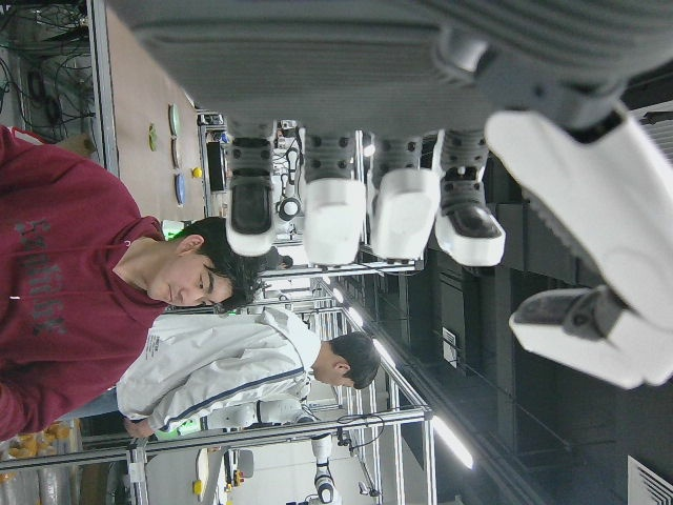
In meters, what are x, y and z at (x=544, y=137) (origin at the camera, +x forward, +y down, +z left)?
(0.091, -0.021, -0.039)

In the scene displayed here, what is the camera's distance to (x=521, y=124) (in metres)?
0.092

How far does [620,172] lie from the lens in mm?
88

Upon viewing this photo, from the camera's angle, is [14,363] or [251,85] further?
[14,363]

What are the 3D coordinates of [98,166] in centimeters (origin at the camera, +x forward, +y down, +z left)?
(115.6, -20.0, 57.1)

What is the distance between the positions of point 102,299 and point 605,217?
115.6cm

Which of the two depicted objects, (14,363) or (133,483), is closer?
(14,363)

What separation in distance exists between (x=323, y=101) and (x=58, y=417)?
1.280 metres

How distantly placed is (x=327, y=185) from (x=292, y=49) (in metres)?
0.100

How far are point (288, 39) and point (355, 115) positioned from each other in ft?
0.111

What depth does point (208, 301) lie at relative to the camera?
45.30 inches

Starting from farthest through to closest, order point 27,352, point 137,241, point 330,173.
point 137,241, point 27,352, point 330,173

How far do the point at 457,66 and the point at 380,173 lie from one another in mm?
102

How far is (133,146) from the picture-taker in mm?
2044

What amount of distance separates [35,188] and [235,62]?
1137 mm

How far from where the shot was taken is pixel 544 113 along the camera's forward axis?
0.086m

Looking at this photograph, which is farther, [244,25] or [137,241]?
[137,241]

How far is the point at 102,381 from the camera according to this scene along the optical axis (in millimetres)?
1122

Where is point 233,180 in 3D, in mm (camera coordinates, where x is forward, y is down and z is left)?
(198, -29, 42)

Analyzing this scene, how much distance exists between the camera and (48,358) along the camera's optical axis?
1.036m

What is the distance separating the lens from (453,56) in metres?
0.088

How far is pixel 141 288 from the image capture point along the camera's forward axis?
114.5cm

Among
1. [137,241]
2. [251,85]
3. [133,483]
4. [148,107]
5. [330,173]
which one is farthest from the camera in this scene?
[148,107]
